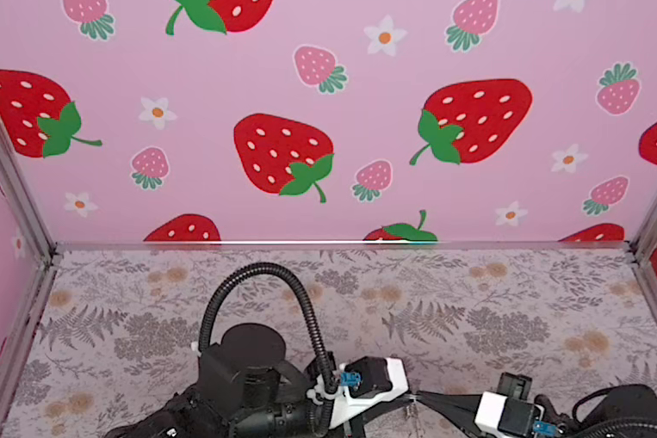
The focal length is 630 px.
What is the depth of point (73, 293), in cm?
117.1
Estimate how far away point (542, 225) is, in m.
1.251
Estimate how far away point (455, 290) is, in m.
1.173
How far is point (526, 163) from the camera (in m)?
1.138
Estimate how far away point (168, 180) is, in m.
1.162
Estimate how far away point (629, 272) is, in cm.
121.1
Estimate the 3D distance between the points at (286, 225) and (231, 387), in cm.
76.2
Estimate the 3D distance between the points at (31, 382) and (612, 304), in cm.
103.7
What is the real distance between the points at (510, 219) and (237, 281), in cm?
87.6
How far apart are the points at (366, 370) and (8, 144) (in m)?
0.858
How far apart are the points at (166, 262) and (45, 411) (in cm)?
35.9
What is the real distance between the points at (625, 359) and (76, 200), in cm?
103.4
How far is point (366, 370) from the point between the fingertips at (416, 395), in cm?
13.6
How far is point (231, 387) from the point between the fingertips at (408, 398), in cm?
22.3
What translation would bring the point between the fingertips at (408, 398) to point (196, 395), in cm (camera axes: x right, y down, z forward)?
-20.4, -1.8, -10.2
